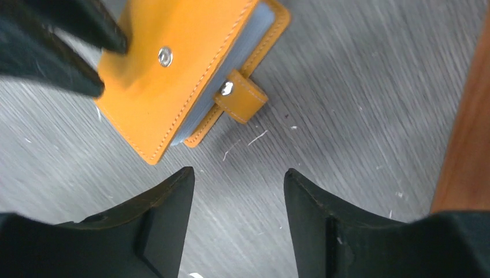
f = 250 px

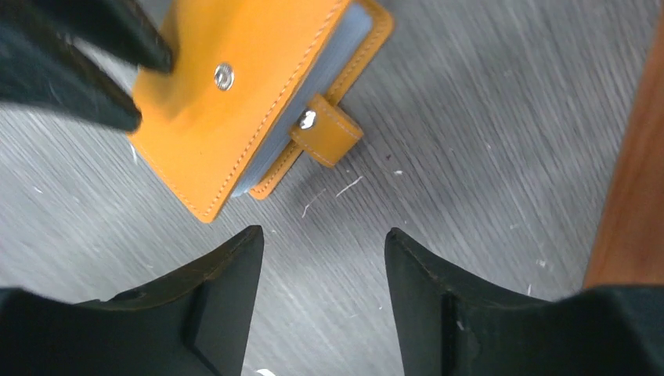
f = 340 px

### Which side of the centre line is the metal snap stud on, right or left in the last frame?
left

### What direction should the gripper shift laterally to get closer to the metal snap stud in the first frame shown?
left

